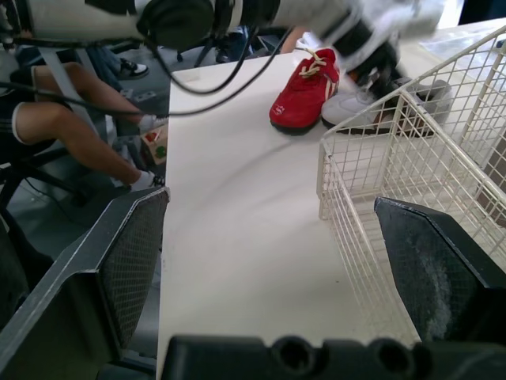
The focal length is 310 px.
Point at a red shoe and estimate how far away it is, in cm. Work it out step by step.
Position in the image: (313, 82)
Opposite edges: (289, 79), (323, 101)
Span in the image = √((323 - 289)² + (101 - 79)²) = 40 px
Physical span ≈ 5.9 cm
Distance from the camera = focal length × physical span / span in the image = 310 × 5.9 / 40 = 45.7 cm
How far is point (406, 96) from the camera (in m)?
0.235
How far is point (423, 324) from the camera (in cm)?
7.4
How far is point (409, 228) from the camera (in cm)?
8.2
